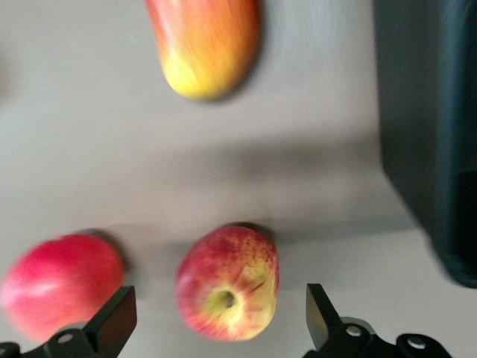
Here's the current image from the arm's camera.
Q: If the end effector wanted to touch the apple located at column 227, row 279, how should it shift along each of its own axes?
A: right by 0.002 m, up by 0.002 m, forward by 0.012 m
